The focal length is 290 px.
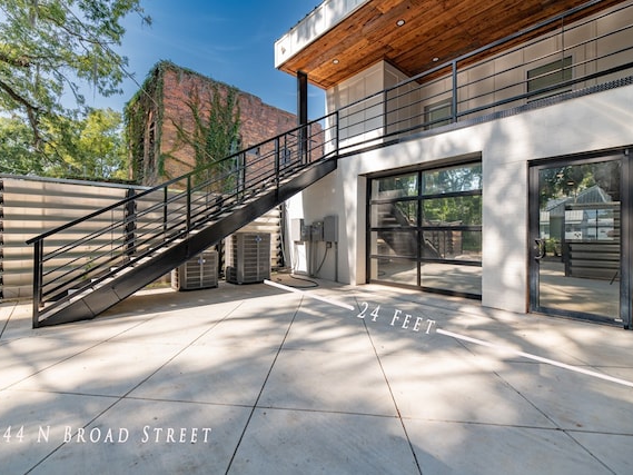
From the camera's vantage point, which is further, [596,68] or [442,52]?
[442,52]

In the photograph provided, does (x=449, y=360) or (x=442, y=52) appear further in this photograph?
(x=442, y=52)

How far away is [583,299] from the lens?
3.88 m

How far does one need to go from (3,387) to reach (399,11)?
7429mm

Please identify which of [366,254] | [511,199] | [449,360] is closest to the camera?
[449,360]

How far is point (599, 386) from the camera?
2192 millimetres

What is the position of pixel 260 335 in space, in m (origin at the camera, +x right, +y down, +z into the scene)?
(-0.62, 1.07, 3.10)

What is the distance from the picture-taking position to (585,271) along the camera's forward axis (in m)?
3.82

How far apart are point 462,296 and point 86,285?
5.79m

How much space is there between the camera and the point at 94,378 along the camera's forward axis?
82.4 inches

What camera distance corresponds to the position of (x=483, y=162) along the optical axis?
4490mm

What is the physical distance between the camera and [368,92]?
24.7ft

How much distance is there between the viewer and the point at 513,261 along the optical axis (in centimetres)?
417

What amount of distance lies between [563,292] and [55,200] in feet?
26.1

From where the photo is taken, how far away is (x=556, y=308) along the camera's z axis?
3962 mm

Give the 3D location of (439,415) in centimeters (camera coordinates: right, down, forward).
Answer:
(74, 108, 177)

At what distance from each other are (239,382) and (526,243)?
4107mm

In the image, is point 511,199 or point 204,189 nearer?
point 511,199

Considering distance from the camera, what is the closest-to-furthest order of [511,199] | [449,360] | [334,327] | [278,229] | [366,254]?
[449,360]
[334,327]
[511,199]
[366,254]
[278,229]

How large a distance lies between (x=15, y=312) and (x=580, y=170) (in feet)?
25.6

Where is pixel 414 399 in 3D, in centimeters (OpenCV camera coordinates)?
(65, 108, 194)

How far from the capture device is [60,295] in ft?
12.3

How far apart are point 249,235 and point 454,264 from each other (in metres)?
4.07
